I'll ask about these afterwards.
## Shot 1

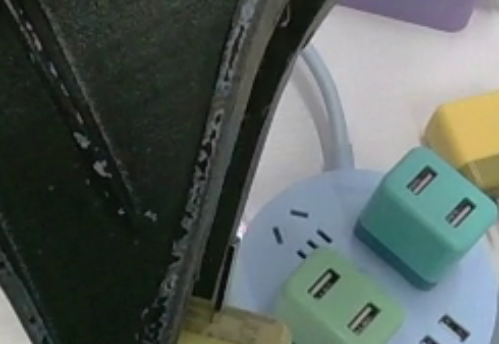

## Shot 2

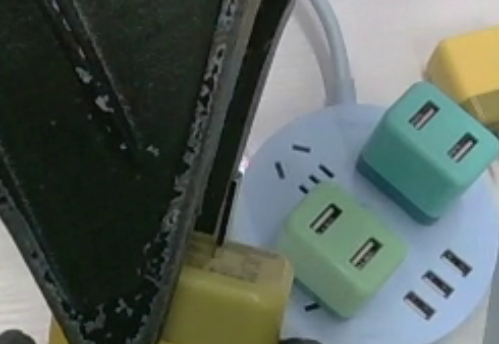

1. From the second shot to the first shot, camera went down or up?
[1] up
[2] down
[1]
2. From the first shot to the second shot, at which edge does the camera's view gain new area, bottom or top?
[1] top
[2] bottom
[2]
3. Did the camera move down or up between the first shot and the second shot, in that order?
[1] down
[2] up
[1]
